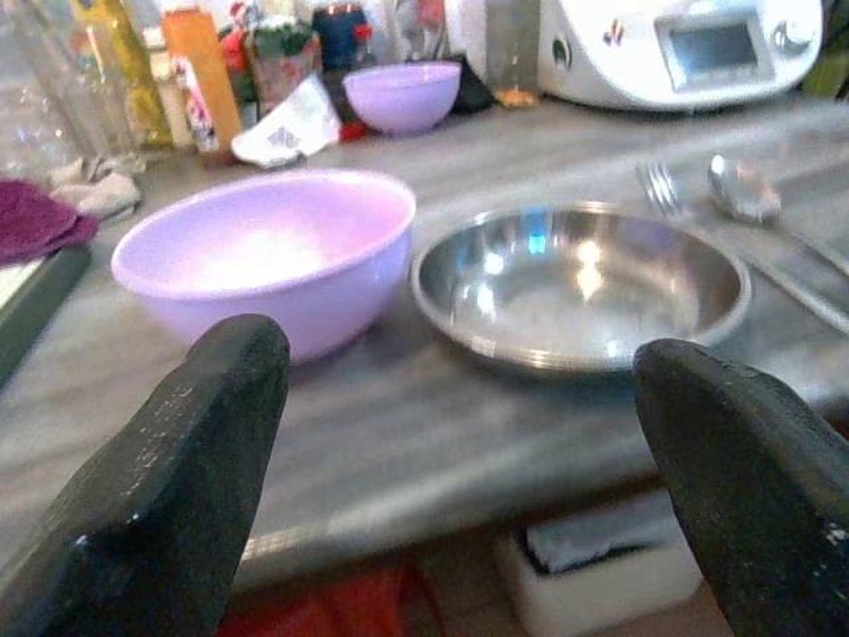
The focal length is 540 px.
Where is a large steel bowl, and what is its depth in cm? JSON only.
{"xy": [544, 288], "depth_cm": 29.7}
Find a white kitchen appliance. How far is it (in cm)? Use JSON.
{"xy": [620, 53], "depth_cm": 57.1}
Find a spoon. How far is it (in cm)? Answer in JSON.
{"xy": [744, 193], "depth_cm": 36.8}
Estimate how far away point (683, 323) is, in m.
0.253
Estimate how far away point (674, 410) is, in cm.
8.7
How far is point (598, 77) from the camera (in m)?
0.582
